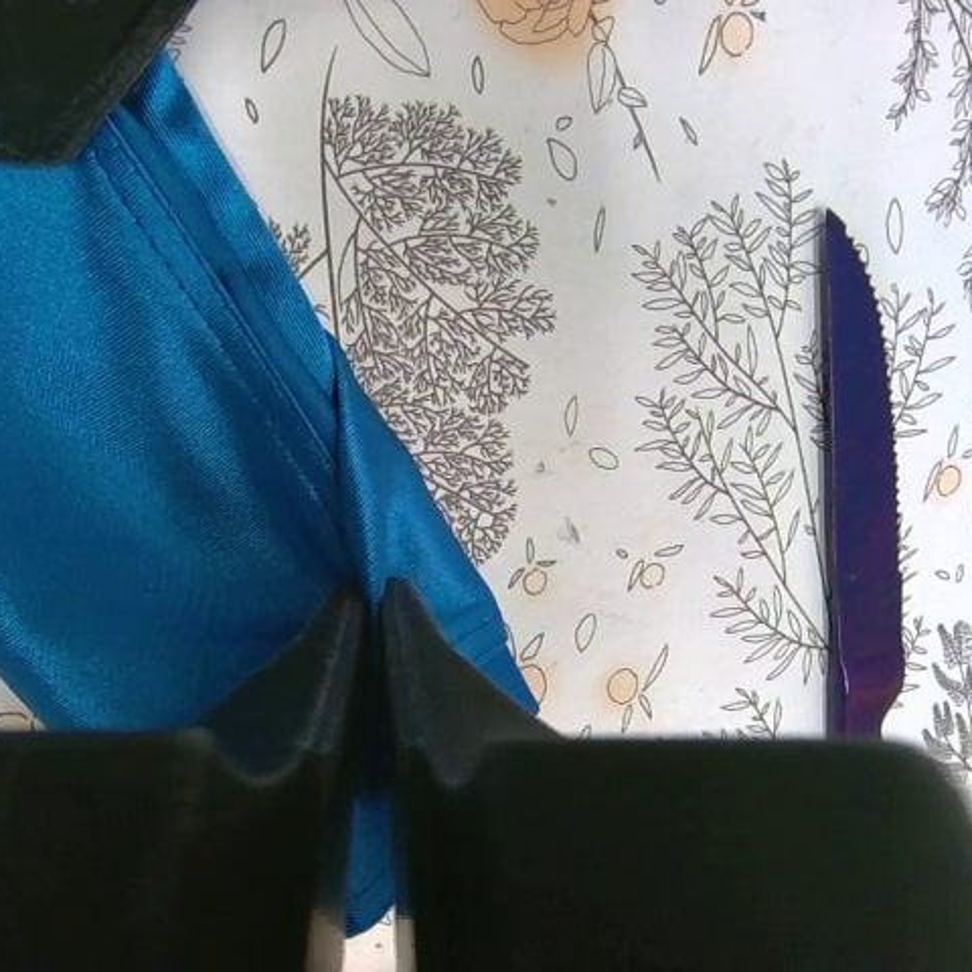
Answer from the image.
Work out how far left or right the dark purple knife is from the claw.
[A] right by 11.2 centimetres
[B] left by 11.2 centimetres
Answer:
A
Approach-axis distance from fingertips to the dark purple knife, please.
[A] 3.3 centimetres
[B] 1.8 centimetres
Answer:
A
